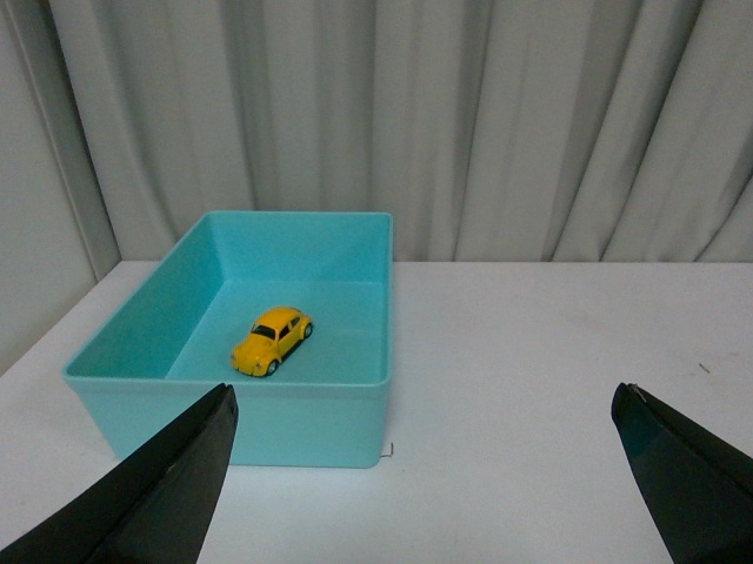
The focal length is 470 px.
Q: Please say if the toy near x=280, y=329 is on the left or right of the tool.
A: Hmm, left.
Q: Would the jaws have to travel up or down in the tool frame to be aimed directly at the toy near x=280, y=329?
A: It's down in the gripper's frame.
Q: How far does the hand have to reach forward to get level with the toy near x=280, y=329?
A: Roughly 305 mm ahead of the tips.
